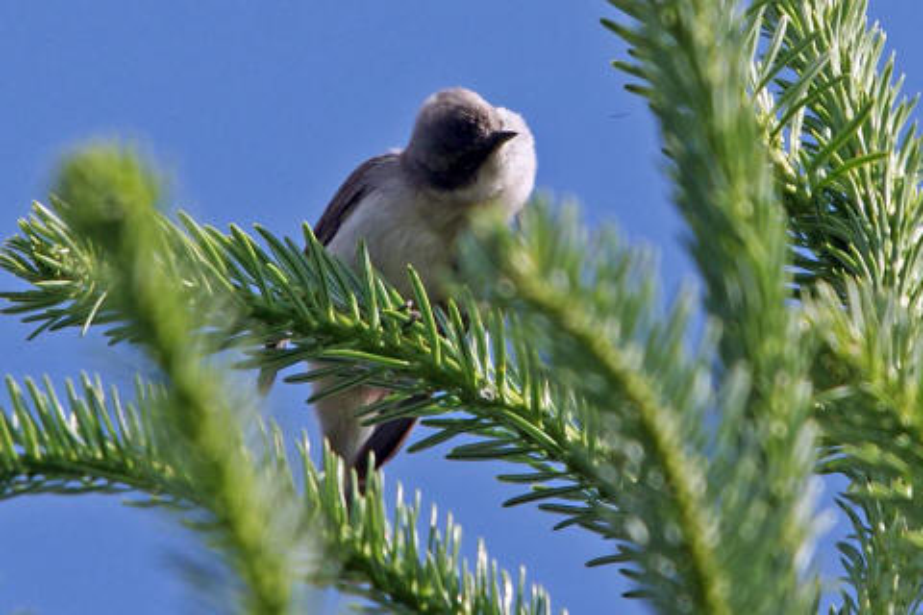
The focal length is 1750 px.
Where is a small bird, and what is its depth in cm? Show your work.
Position in the image: (422, 227)
Edge pixels: (329, 442), (475, 93)
Size in the image = sqrt((475 - 329)^2 + (442 - 93)^2) = 378 px
Real size: about 10.5 cm
Depth = focal length * real size / size in the image = 1750 * 10.5 / 378 = 48.6 cm
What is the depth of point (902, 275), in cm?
29.7
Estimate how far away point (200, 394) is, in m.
0.219
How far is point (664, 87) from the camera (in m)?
0.236
